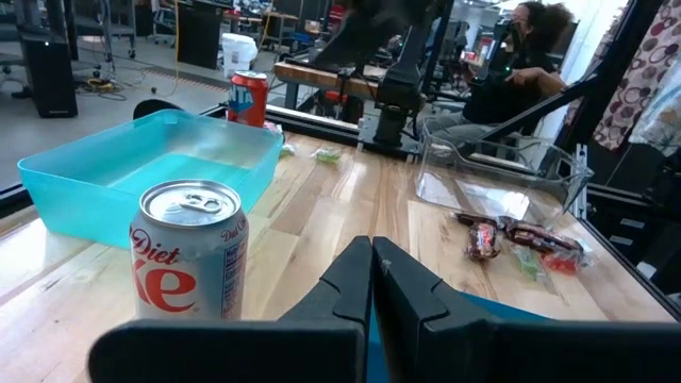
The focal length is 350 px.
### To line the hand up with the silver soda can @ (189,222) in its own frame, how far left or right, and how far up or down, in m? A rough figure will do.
Left 0.09 meters; down 0.02 meters

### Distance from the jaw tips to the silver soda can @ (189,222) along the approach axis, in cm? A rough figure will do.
7 centimeters

